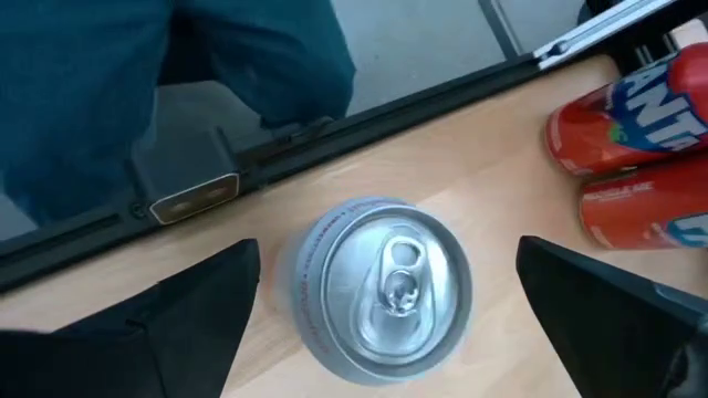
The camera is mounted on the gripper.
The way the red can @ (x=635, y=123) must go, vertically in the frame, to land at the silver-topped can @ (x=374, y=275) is down.
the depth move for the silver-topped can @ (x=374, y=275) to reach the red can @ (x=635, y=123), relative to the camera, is farther
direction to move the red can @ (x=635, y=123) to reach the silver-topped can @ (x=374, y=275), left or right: left
